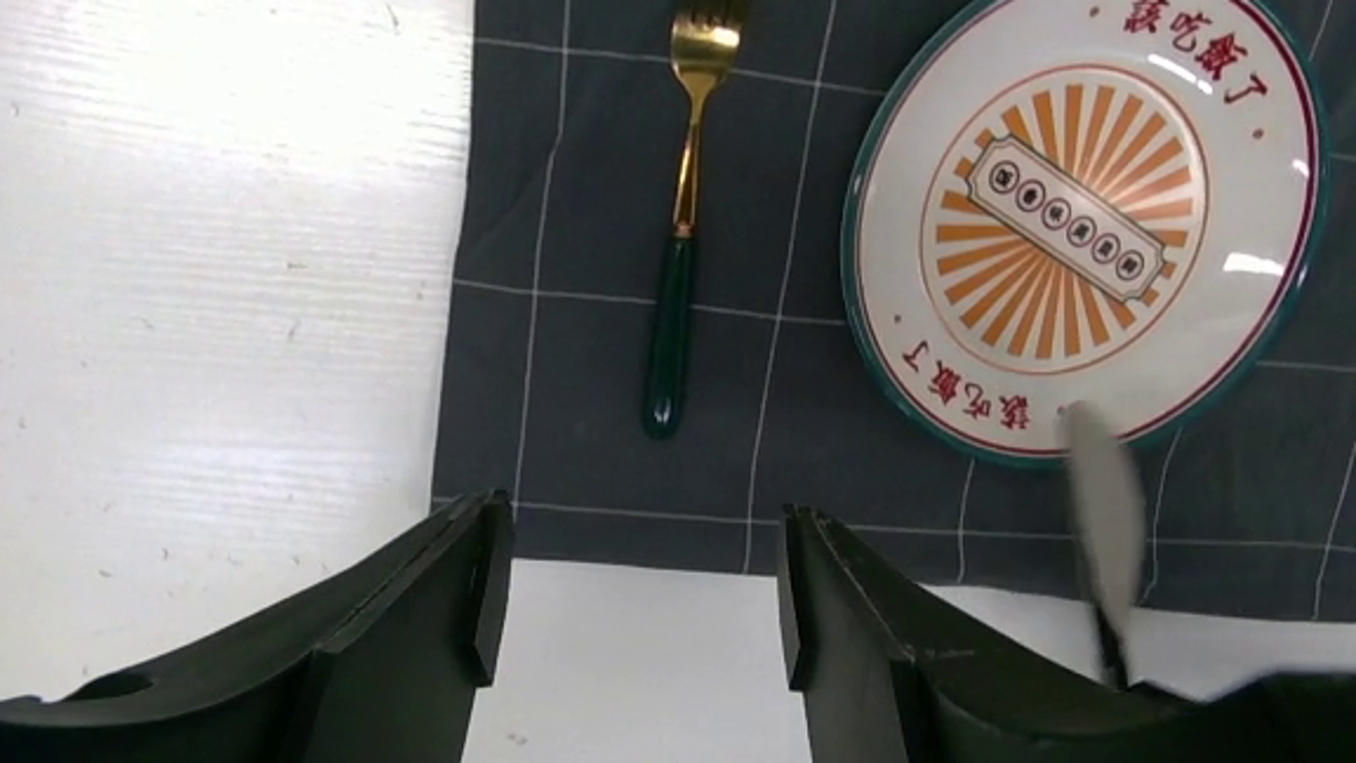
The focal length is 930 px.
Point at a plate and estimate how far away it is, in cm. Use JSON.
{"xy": [1086, 191], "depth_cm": 36.9}
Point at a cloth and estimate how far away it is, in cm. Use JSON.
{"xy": [1291, 493], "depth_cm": 43.5}
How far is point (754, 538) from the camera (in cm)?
39.6
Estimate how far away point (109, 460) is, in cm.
36.0
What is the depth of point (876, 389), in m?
0.387
